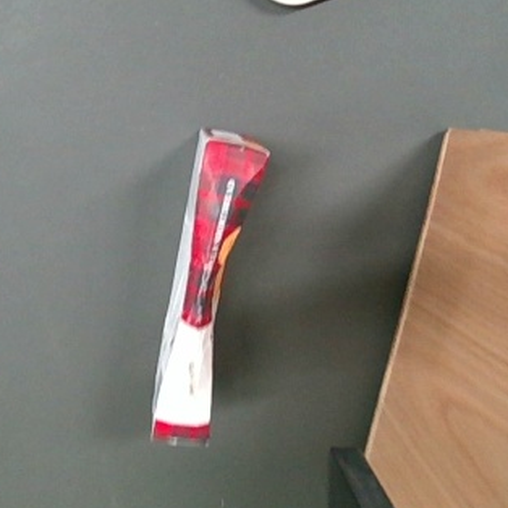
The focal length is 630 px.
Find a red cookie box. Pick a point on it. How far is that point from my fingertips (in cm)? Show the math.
Where the fingertips would meet: pixel (140, 455), depth ≈ 16.3 cm
Red cookie box: pixel (207, 288), depth ≈ 40.0 cm
Forward = object depth - fingertip depth = 40.0 - 16.3 = 23.7 cm
Right of the fingertips ≈ 2.5 cm
Down from the fingertips ≈ -3.1 cm
Straight-line distance = √(forward² + right² + down²) = √(23.7² + 2.5² + (-3.1)²) = 24.0 cm
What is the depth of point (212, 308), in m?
0.42
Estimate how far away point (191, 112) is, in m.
0.48
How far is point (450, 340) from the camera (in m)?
0.44
